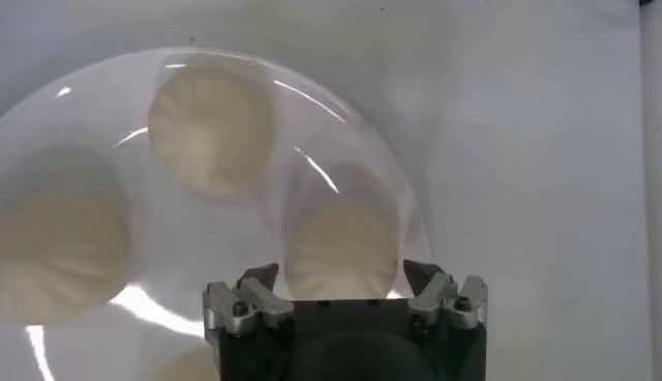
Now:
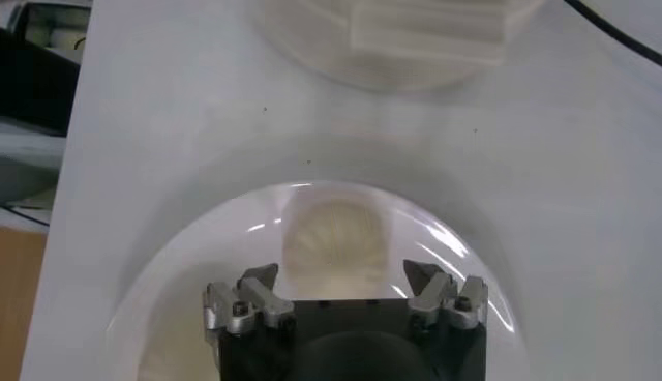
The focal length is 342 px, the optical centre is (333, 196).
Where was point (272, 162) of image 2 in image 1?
[149, 37]
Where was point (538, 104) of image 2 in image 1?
out of view
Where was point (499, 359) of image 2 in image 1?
[401, 243]
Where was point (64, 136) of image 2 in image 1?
out of view
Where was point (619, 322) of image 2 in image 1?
[529, 207]
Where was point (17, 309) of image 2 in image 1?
out of view
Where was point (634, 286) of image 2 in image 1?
[546, 171]
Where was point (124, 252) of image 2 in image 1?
out of view
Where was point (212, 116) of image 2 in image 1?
out of view
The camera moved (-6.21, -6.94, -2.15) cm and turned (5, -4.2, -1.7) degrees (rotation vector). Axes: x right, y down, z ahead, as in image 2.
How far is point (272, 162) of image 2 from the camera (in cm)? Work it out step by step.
In image 1: (149, 37)
Lens distortion: small
With the camera's turn undone = (149, 37) rotated by (-5, 4.2, 1.7) degrees = (190, 72)
Disparity in y = 72 - 162 = -90 px
Pixels from centre = 72 - 196 = -124 px
Depth = (focal length * move down - pixels from centre * move ahead) / disparity = (342 * (-6.94) - (-124) * (-2.15)) / (-90) = (-2373.48 - 266.6) / (-90) = -2640.08 / (-90) = 29.3 cm
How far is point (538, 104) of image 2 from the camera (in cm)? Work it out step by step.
In image 1: out of view, so can't triangulate
Estimated depth ≈ 31.6 cm
